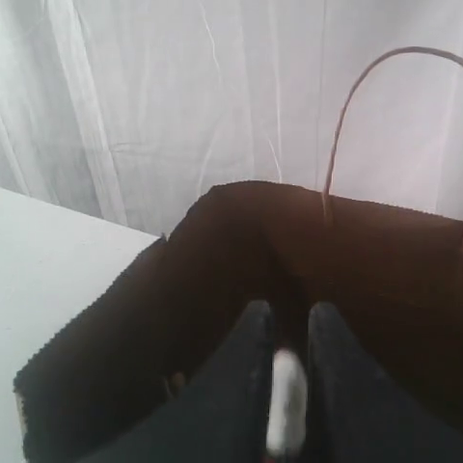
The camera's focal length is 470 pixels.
Which direction and how far sideways to align the fingertips with the loop handle at (411,50)?
right: 0.133 metres

Where does the loop handle at (411,50) lie vertically with respect to the gripper's line of approach, according to the wrist camera?
up: 0.055 metres

By how much should the gripper move forward to bring its tips level with the loop handle at (411,50)?
about 0.424 metres

